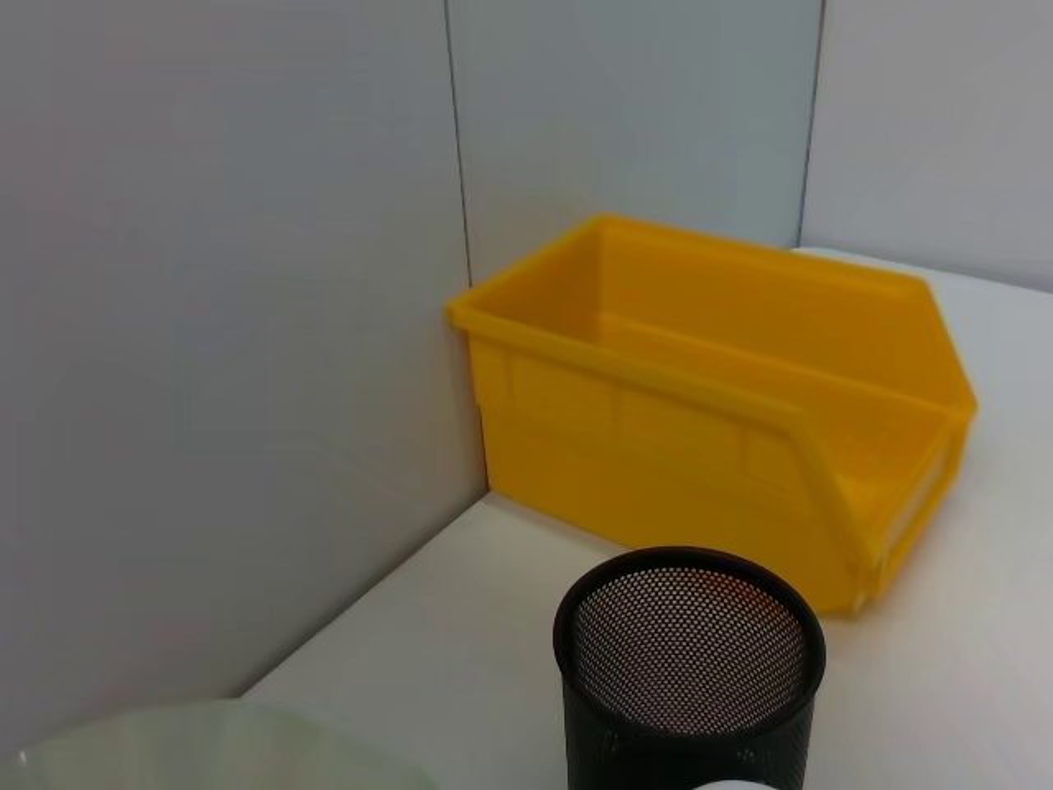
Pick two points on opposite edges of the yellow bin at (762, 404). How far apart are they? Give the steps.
Real size ≈ 25.8 cm
Opposite edges: (449, 304), (955, 473)
Size in pixels = sqrt((955 - 449)^2 + (473 - 304)^2) = 533 px
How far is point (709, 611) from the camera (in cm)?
35.2
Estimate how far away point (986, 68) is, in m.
0.685
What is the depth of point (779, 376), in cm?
53.4
